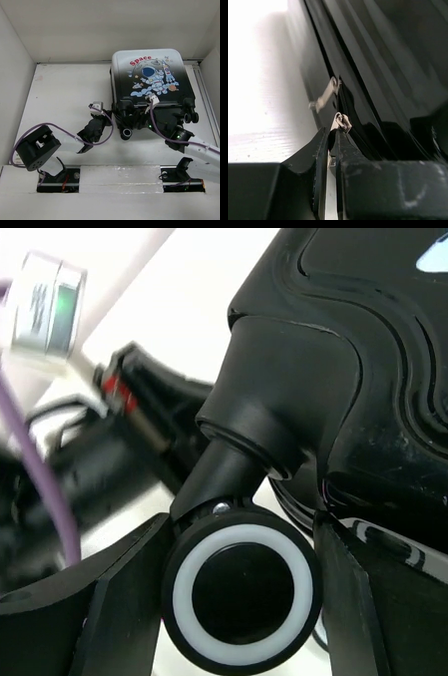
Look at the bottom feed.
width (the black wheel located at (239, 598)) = 4.7 cm
